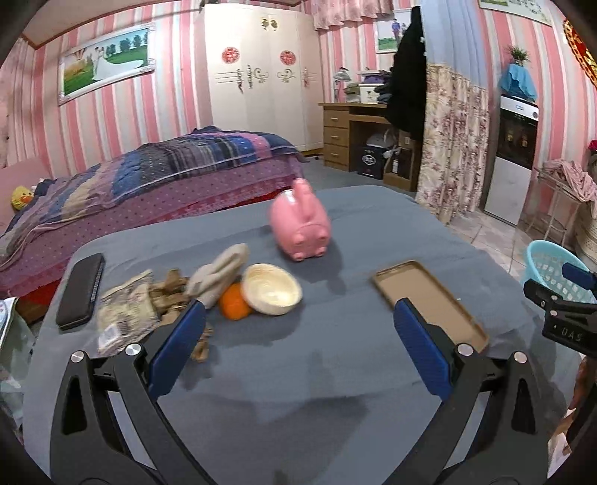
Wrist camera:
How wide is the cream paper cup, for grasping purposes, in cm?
6.1cm
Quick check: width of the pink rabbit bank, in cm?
7.3cm
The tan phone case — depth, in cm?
21.6cm
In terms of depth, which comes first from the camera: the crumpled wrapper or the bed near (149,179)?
the crumpled wrapper
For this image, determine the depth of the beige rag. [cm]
20.5cm
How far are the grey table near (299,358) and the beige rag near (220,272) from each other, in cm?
10.5cm
